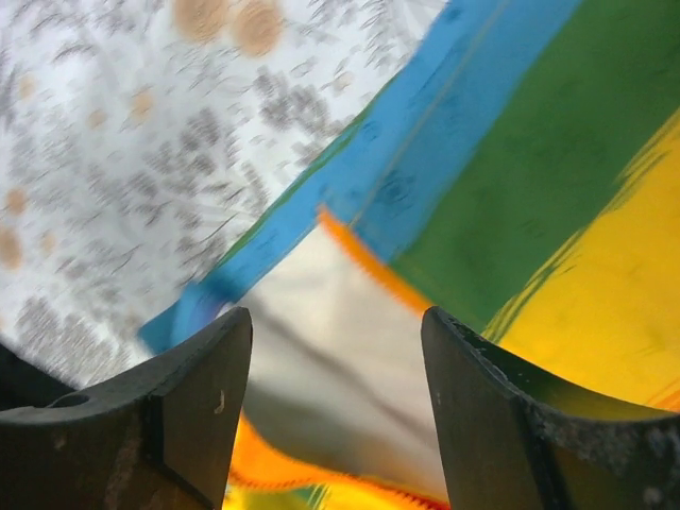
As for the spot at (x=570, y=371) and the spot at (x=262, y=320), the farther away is the spot at (x=262, y=320).
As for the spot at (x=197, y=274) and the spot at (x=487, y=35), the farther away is the spot at (x=197, y=274).
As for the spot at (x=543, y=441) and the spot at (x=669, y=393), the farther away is the spot at (x=669, y=393).
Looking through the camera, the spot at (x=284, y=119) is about 224 mm away.
